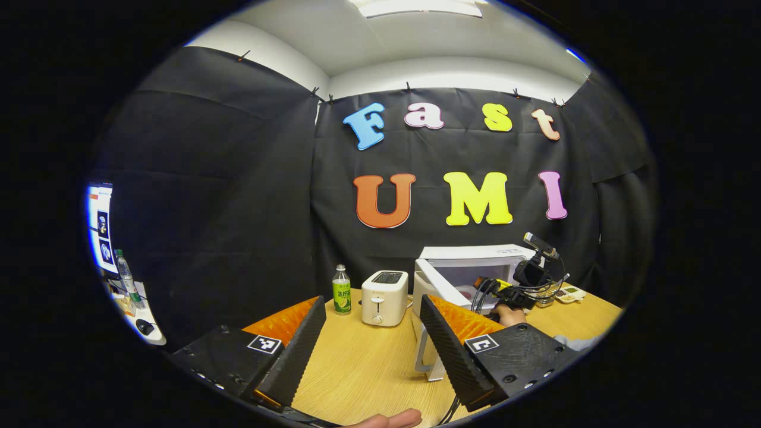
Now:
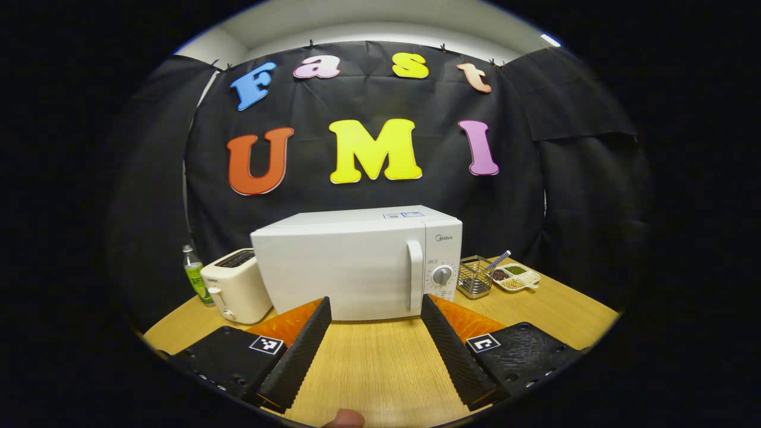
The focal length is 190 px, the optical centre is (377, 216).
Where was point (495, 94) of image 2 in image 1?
[563, 140]
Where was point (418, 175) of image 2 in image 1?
[510, 220]
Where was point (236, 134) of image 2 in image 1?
[361, 172]
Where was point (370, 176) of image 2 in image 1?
[476, 221]
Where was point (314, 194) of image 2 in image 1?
[431, 231]
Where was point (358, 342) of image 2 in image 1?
hidden
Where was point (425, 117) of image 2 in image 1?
[514, 170]
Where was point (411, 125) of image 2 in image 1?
[504, 177]
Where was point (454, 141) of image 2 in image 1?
[535, 191]
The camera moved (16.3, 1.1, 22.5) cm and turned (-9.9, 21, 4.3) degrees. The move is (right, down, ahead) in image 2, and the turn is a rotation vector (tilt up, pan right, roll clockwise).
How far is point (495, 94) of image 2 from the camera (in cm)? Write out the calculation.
Match in image 1: (563, 140)
Lens distortion: too large to triangulate
Depth ≈ 67.2 cm
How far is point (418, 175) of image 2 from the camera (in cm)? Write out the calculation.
Match in image 1: (510, 220)
Lens distortion: too large to triangulate
Depth ≈ 68.0 cm
